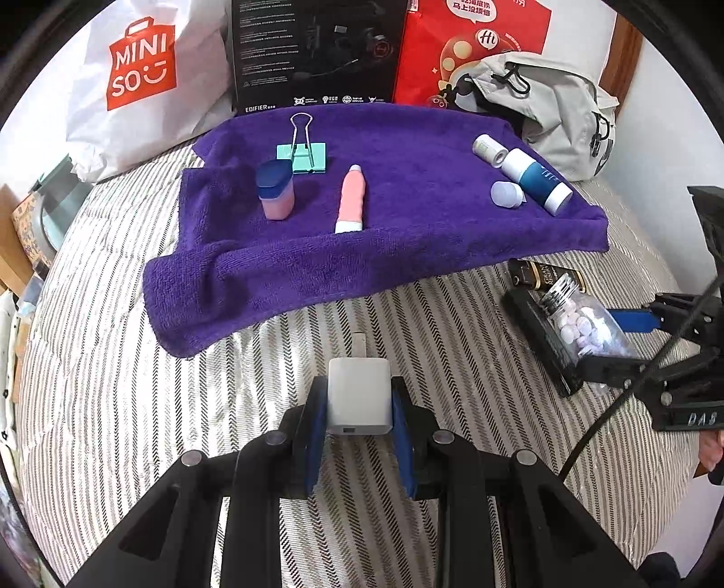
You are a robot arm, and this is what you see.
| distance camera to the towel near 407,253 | 14.2 cm. |
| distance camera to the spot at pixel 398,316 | 15.3 cm. |
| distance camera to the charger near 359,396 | 10.0 cm. |
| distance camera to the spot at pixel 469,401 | 13.0 cm. |
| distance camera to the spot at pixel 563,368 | 13.0 cm. |
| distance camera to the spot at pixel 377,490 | 10.5 cm. |
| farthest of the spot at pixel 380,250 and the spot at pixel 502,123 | The spot at pixel 502,123. |
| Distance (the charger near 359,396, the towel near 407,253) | 7.9 cm. |
